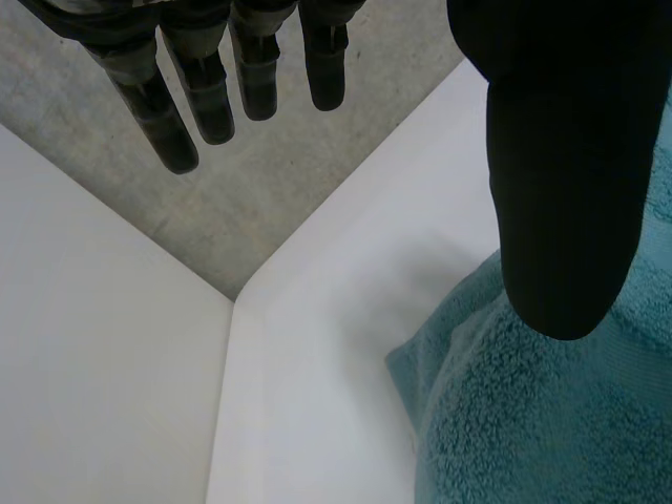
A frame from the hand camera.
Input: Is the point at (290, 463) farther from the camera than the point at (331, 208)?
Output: no
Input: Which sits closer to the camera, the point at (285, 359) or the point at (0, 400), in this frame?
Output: Comparing how far the point at (285, 359) and the point at (0, 400) are from the camera, the nearer is the point at (0, 400).
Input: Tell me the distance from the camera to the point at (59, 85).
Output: The image puts the point at (59, 85) at a depth of 19 inches.
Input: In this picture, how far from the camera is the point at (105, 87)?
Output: The distance between the lens and the point at (105, 87) is 19 inches.
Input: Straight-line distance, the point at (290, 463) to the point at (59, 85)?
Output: The Euclidean distance from the point at (290, 463) to the point at (59, 85) measures 19 inches.
